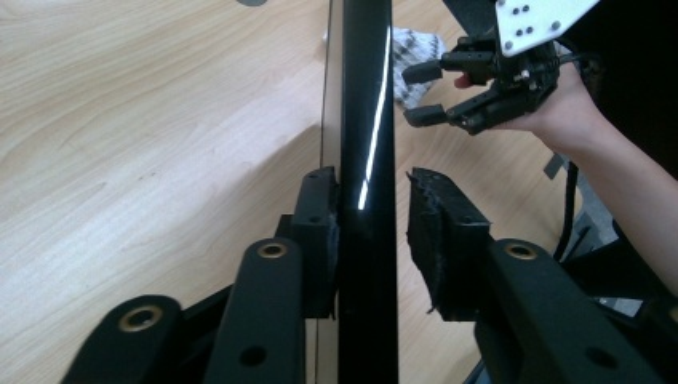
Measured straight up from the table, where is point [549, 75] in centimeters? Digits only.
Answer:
17.0
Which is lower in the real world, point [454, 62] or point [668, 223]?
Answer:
point [454, 62]
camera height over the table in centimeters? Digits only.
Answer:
35.7
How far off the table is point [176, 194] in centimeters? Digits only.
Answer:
0.0
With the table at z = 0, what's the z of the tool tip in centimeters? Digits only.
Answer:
25.8
